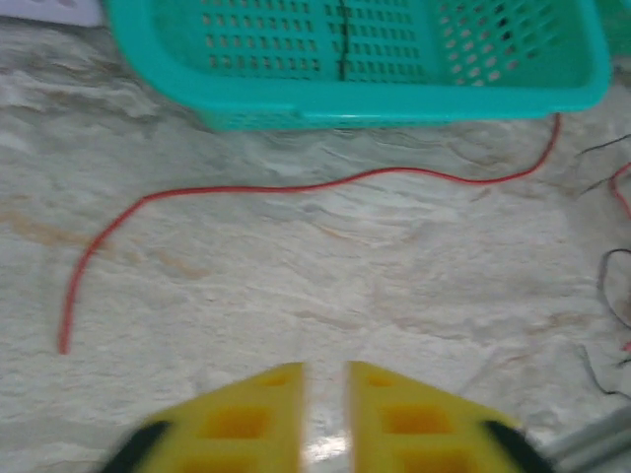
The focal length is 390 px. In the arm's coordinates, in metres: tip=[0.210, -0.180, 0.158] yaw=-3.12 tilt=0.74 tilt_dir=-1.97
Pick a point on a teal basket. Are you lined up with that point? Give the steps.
Teal basket: at (257, 64)
Where the gripper would land if lowered vertically: (238, 347)
Error right in the picture ≈ 0.003 m
Error up in the picture ≈ 0.183 m
Picture right, in the arm's axes = (cos(yaw), sin(yaw)) = (cos(-3.12), sin(-3.12)) = (-1.000, -0.022)
Picture up, in the arm's axes = (-sin(yaw), cos(yaw)) = (0.022, -1.000)
Move = error right · picture right + error up · picture up = 0.003 · (-1.000, -0.022) + 0.183 · (0.022, -1.000) = (0.001, -0.183) m
Target = tip + move = (0.210, -0.180) + (0.001, -0.183) = (0.211, -0.363) m
Distance to move = √(0.001² + (-0.183)²) = 0.183 m
Lined up (within 0.02 m)? 0.183 ≥ 0.02, so no
